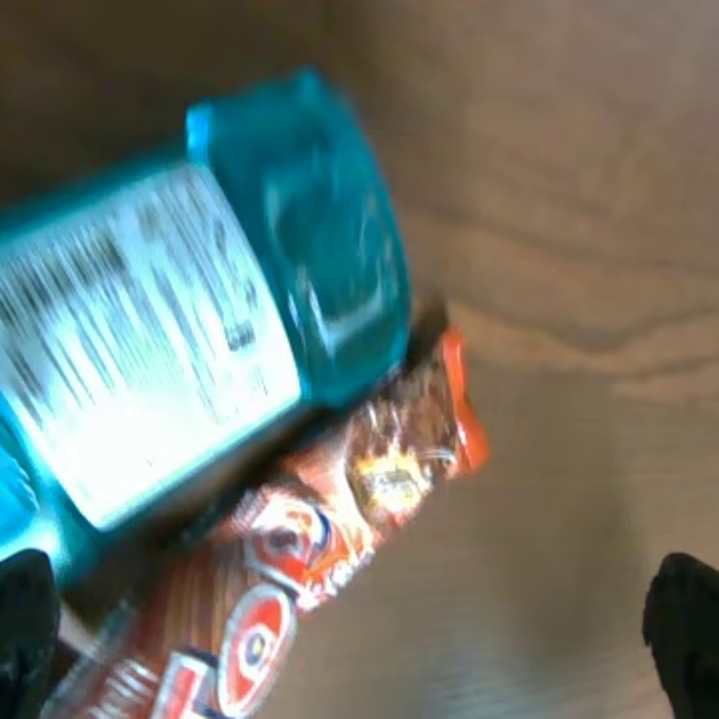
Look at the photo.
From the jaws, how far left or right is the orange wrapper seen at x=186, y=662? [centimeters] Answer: 3.8 centimetres to the left
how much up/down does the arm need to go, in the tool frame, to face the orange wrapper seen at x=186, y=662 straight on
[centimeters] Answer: 5.9 centimetres down
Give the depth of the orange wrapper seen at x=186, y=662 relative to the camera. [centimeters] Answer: 15.3 centimetres
